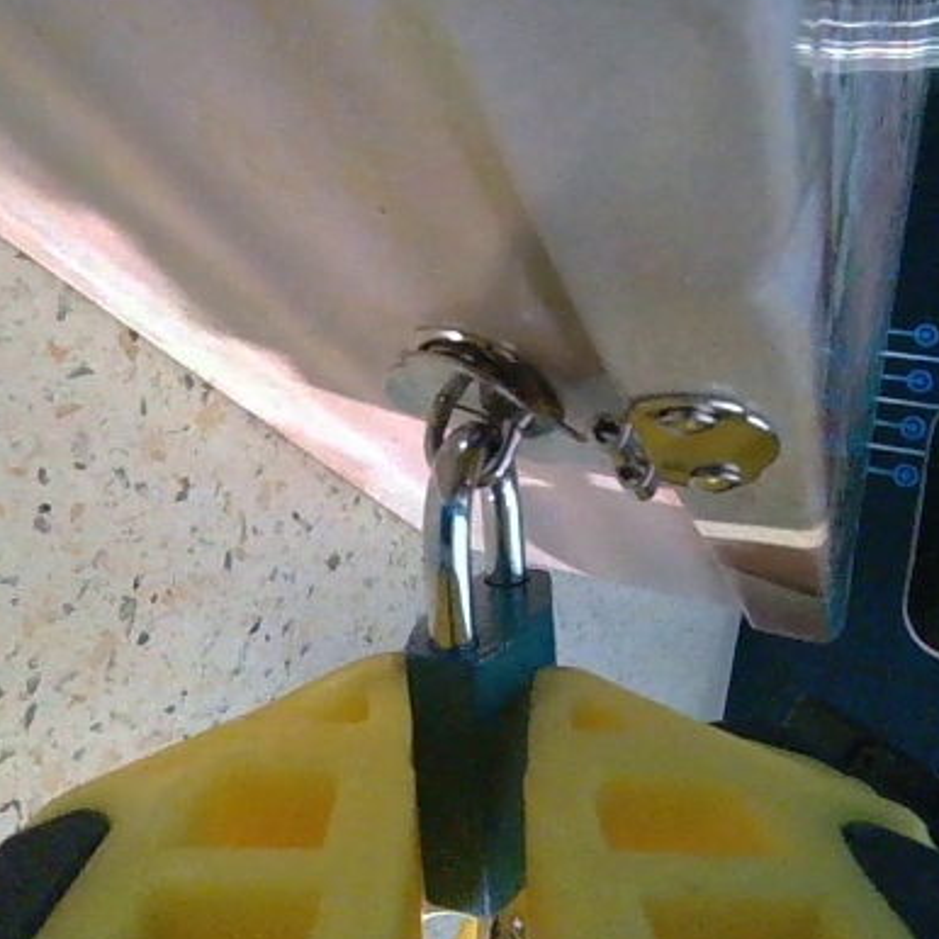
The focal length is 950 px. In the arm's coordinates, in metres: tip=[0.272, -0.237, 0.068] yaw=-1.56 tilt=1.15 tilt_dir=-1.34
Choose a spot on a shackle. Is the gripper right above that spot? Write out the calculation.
Shackle: pixel (468, 485)
Where the gripper would land: (48, 590)
Offset right in the picture: about -0.002 m
Offset up in the picture: about 0.025 m
Picture right, in the arm's axes = (cos(yaw), sin(yaw)) = (cos(-1.56), sin(-1.56)) = (0.011, -1.000)
Picture up, in the arm's axes = (-sin(yaw), cos(yaw)) = (1.000, 0.011)
Move = offset right * picture right + offset up * picture up = -0.002 * (0.011, -1.000) + 0.025 * (1.000, 0.011) = (0.025, 0.002) m
New position = tip + move = (0.272, -0.237) + (0.025, 0.002) = (0.297, -0.235) m
Length of the move = sqrt(0.025^2 + 0.002^2) = 0.025 m
Lined up (within 0.02 m)? 0.025 >= 0.02, so no
